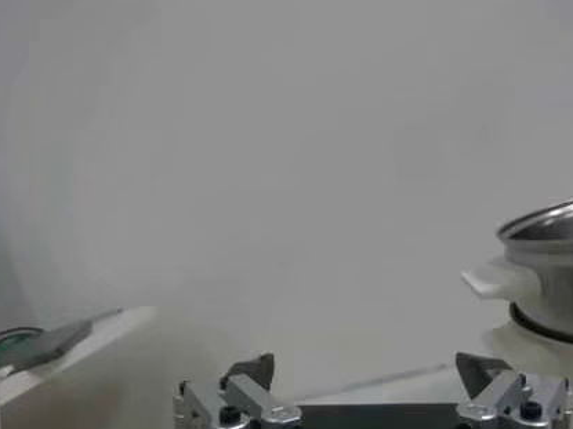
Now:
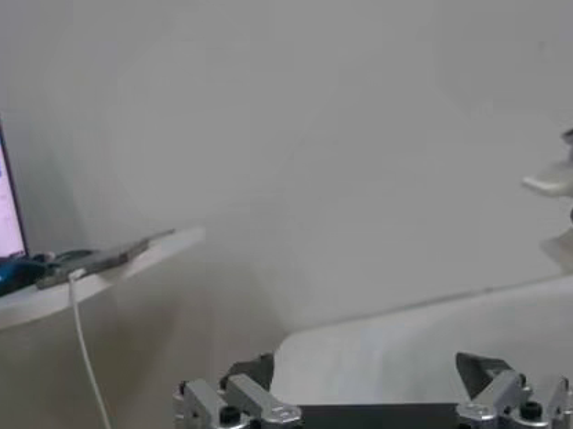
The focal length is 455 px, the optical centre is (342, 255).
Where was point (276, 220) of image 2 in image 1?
[230, 296]
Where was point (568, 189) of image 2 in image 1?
[500, 292]
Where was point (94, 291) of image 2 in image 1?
[21, 390]
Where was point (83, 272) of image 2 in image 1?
[11, 369]
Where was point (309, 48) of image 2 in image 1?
[265, 132]
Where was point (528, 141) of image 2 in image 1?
[475, 222]
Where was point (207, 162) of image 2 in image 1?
[161, 237]
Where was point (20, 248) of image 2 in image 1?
out of view
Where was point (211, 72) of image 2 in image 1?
[168, 151]
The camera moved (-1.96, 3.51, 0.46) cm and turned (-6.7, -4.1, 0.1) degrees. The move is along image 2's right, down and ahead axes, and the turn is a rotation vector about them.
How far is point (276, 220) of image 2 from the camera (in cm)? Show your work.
Same point in image 1: (230, 296)
Lens distortion: small
Corrected for the turn = (230, 296) rotated by (6.7, 4.1, -0.1) degrees = (264, 243)
Shift in y = 243 - 220 = 23 px
Pixels from centre = 243 - 255 = -12 px
Depth = (focal length * move down - pixels from centre * move ahead) / shift = (455 * 3.51 - (-12) * 0.46) / 23 = (1597.05 - (-5.52)) / 23 = 1602.57 / 23 = 69.7 cm
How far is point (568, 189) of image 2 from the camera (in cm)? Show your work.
Same point in image 1: (500, 292)
Lens distortion: small
Corrected for the turn = (500, 292) rotated by (6.7, 4.1, -0.1) degrees = (537, 239)
Shift in y = 239 - 189 = 50 px
Pixels from centre = 239 - 255 = -16 px
Depth = (focal length * move down - pixels from centre * move ahead) / shift = (455 * 3.51 - (-16) * 0.46) / 50 = (1597.05 - (-7.36)) / 50 = 1604.41 / 50 = 32.1 cm
